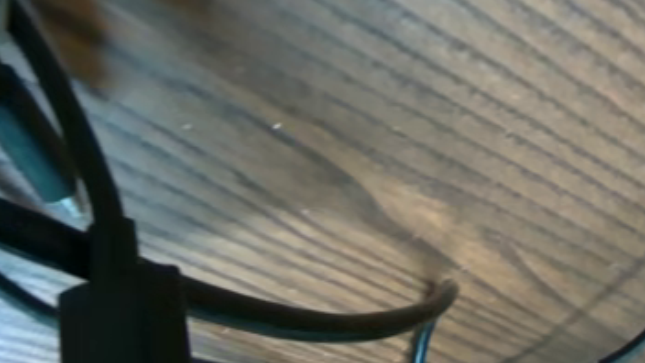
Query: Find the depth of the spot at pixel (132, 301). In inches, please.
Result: 3.3
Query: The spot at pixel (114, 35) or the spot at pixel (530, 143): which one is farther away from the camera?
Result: spot at pixel (530, 143)
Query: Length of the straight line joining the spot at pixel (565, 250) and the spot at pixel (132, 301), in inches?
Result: 5.8
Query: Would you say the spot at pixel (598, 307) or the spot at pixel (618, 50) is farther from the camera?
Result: spot at pixel (598, 307)
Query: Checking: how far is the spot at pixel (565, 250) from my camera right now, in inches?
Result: 7.4
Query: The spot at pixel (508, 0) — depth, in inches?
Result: 5.2
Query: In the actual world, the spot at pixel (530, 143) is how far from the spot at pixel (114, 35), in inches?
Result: 4.2
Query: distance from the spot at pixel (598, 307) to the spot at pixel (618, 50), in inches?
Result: 4.1
